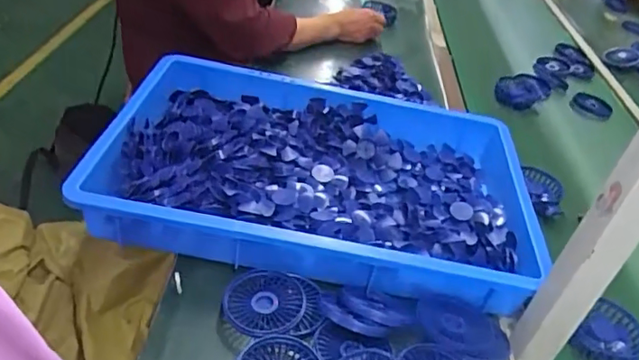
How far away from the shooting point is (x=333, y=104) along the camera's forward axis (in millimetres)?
847

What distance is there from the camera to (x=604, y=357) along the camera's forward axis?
0.623 m

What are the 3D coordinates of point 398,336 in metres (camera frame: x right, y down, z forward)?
(0.083, 0.164, 0.574)

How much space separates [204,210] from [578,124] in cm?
82.4

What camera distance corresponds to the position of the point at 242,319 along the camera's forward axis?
589mm

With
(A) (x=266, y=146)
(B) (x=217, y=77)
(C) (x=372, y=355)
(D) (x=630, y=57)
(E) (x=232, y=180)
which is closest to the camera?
(C) (x=372, y=355)

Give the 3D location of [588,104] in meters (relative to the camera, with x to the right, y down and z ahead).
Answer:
(0.543, -0.153, 1.108)

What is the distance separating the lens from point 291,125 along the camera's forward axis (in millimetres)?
815

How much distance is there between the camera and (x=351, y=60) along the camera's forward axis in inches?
42.15

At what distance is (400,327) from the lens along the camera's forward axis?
0.585m

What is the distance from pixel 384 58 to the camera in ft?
3.448

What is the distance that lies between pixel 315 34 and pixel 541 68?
0.505 metres

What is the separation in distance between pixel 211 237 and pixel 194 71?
0.336 m

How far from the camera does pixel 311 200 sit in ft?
2.276

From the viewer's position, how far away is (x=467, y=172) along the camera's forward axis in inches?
33.30

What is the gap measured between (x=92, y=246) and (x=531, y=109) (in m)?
0.950

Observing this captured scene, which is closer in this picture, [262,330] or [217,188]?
[262,330]

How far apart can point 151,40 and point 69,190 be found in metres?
0.668

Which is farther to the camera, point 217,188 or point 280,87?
point 280,87

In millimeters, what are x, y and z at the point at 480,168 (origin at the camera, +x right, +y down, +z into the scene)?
(248, -18, 847)

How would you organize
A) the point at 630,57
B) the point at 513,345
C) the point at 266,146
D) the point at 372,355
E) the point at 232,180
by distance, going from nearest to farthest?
the point at 372,355 → the point at 513,345 → the point at 232,180 → the point at 266,146 → the point at 630,57

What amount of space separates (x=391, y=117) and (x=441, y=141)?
0.087 metres

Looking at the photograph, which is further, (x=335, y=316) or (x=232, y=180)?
(x=232, y=180)
